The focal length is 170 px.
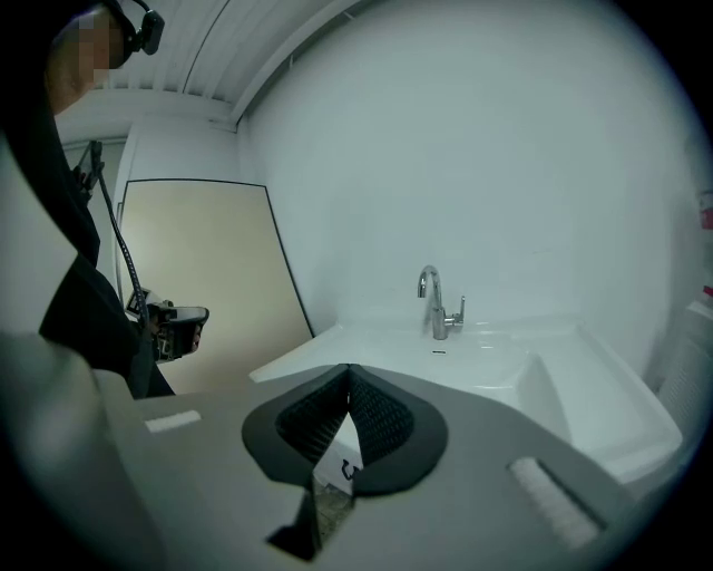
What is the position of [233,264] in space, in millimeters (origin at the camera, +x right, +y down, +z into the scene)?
(-632, -89, 789)

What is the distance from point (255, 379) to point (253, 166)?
156.5 cm

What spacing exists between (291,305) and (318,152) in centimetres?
88.3

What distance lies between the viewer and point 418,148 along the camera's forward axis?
0.51 metres

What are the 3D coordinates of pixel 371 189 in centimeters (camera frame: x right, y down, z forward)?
(8.0, -38.6, 65.1)

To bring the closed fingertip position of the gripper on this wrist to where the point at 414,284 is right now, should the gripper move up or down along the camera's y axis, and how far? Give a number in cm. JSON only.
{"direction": "up", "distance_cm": 4.0}

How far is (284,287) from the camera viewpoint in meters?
0.98

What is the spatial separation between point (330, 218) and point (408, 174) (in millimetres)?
411

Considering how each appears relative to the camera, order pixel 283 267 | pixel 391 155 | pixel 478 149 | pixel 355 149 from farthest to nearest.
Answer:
pixel 283 267 > pixel 355 149 > pixel 391 155 > pixel 478 149

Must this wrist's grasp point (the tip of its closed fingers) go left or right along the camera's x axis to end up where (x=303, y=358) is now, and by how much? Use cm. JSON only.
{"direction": "left", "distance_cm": 17.3}

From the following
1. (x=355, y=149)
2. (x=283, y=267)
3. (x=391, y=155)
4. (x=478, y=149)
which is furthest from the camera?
(x=283, y=267)

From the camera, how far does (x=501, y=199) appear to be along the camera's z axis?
1.306 feet

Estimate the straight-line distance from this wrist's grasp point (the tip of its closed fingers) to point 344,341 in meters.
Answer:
0.60

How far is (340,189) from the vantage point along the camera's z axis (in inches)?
28.89

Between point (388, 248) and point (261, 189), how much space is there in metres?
1.03

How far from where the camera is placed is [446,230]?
0.53 metres

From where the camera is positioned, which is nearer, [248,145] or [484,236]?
[484,236]

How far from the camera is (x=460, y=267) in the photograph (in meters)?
0.52

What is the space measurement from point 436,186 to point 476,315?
1.551 ft

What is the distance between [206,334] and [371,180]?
99.3cm

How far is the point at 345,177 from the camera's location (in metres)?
0.71

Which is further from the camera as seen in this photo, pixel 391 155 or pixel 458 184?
pixel 391 155

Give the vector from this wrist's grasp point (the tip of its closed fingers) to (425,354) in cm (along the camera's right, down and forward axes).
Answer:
(24.2, 18.1, 38.9)

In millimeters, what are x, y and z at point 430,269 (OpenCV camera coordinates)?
(230, -36, 468)

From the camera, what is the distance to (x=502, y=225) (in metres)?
0.42

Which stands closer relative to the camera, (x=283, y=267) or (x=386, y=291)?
(x=386, y=291)

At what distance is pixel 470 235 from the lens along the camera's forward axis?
0.48 metres
